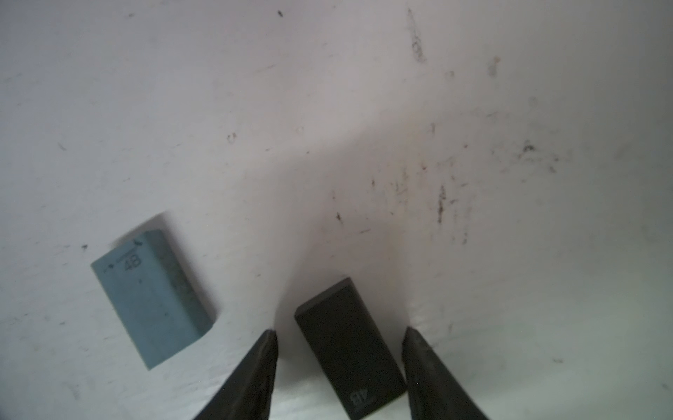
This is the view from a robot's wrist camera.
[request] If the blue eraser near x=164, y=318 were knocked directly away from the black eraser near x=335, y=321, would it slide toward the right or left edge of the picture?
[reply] left
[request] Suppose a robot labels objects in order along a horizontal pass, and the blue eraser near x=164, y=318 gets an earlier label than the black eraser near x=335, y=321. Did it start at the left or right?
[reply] left
